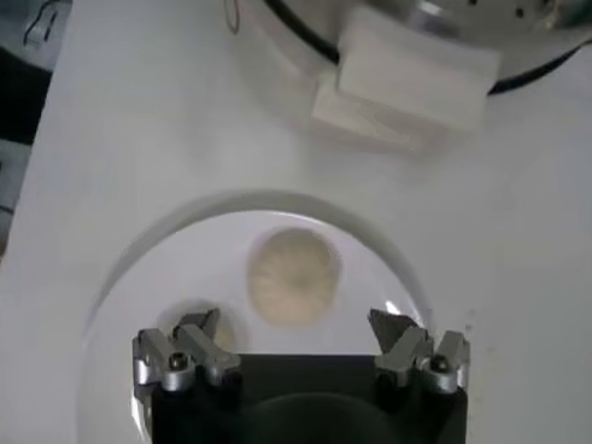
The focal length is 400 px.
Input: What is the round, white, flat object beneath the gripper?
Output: A plate
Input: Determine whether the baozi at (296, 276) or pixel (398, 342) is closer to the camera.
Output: Pixel (398, 342).
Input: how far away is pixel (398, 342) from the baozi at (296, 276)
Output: 19.2cm.
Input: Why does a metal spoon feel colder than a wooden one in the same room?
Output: Metal conducts heat away from your hand faster than wood does.
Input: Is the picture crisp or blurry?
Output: Somewhat blurry
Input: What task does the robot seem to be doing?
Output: Handling food on a plate
